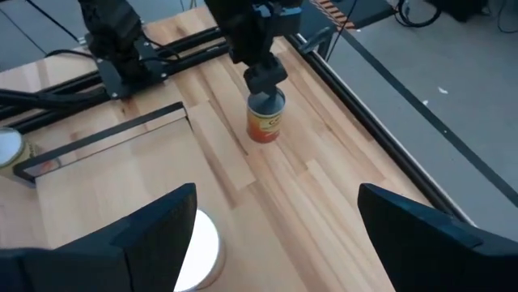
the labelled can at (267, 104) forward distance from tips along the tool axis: 34.2 centimetres.
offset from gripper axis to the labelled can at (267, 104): Right by 0.5 centimetres; down by 3.1 centimetres.
